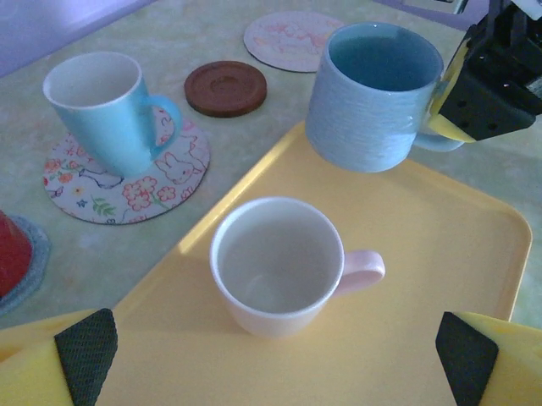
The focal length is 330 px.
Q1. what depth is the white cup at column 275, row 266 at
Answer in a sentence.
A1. In this image, the depth of the white cup at column 275, row 266 is roughly 0.288 meters.

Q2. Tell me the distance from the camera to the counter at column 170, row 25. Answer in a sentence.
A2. The z-distance from the camera to the counter at column 170, row 25 is 0.544 meters.

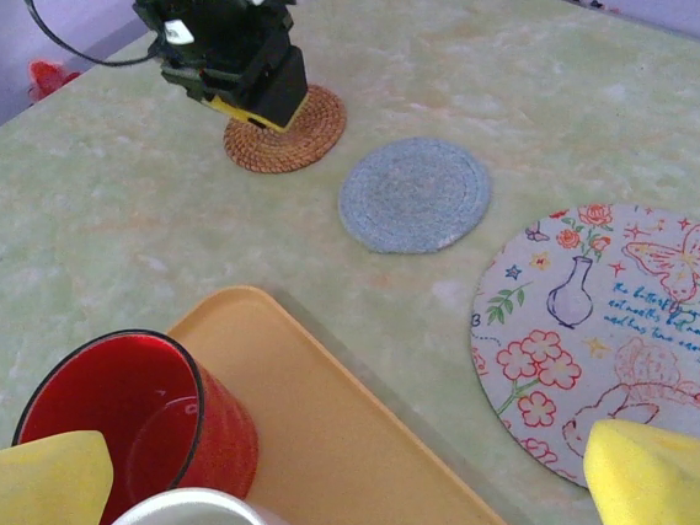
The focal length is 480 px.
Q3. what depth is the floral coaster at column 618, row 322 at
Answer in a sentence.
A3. In this image, the depth of the floral coaster at column 618, row 322 is roughly 0.276 meters.

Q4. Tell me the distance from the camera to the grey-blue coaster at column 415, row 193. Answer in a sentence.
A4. The z-distance from the camera to the grey-blue coaster at column 415, row 193 is 0.346 meters.

